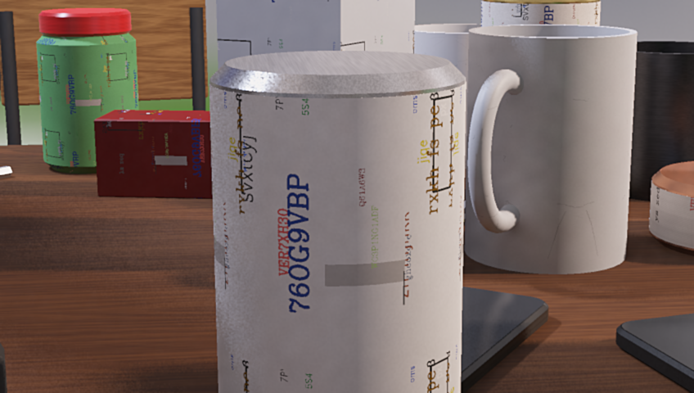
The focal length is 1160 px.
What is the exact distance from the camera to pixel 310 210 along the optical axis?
275 millimetres

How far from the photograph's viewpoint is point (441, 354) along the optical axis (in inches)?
11.66

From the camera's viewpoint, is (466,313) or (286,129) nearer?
(286,129)

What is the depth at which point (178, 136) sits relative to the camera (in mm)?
687

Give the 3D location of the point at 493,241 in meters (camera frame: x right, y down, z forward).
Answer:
(0.069, 0.021, 0.547)

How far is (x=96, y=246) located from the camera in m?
0.589

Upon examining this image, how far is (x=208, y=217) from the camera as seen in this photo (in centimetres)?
64.9

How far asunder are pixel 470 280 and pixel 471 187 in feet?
0.156

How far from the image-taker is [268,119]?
27.4 centimetres

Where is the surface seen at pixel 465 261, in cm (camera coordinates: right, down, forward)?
(5.7, 3.1, 55.9)

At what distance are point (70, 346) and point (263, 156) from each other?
0.202 meters

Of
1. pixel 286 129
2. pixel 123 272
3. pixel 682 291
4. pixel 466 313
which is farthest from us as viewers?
pixel 123 272

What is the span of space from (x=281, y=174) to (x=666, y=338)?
0.691 feet

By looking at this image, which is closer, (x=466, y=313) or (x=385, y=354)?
(x=385, y=354)

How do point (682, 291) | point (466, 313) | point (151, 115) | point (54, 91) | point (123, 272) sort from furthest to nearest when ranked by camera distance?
point (54, 91), point (151, 115), point (123, 272), point (682, 291), point (466, 313)

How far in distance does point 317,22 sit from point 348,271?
265 millimetres

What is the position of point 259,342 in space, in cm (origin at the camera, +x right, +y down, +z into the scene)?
(-2.2, 3.6, 28.9)

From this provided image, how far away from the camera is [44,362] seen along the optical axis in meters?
0.430

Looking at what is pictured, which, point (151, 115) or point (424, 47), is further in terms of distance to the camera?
point (424, 47)

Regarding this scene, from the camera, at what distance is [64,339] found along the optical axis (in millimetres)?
454

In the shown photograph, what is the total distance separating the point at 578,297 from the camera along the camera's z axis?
1.651ft

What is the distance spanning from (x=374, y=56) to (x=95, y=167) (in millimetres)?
483

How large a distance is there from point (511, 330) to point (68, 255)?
24.2 cm
